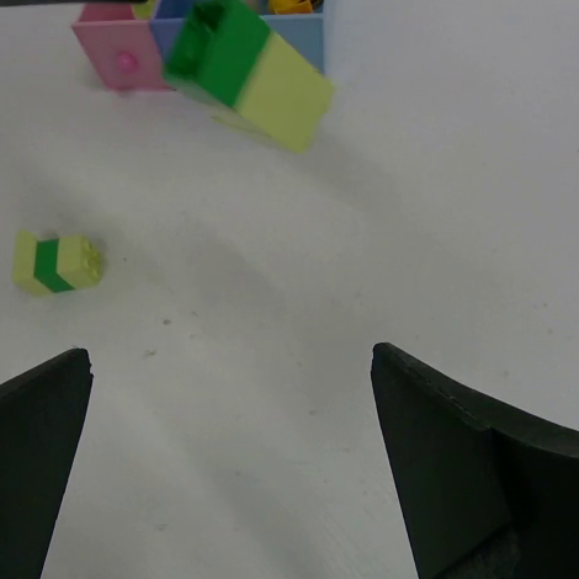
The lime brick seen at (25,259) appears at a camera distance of 382 mm.
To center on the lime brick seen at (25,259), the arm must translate left.
